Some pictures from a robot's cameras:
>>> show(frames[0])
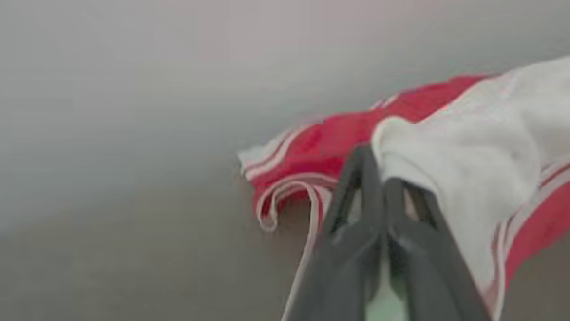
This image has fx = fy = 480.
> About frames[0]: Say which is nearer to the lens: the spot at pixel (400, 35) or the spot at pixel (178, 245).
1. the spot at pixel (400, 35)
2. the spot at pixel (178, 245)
2
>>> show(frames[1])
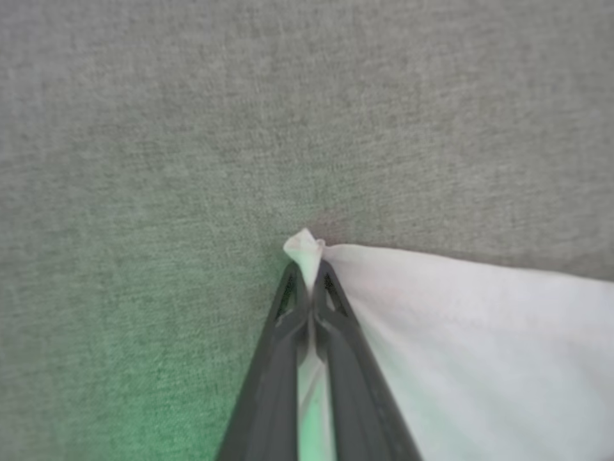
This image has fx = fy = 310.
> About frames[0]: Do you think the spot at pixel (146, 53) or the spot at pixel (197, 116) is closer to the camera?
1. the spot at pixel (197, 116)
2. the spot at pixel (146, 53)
2
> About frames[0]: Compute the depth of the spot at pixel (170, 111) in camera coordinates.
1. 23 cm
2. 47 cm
2
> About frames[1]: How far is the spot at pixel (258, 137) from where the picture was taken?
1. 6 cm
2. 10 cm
2
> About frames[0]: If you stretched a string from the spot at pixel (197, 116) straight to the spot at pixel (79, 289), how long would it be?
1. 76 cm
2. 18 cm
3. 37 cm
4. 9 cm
2
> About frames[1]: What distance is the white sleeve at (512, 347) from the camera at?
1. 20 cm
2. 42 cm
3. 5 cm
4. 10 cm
4
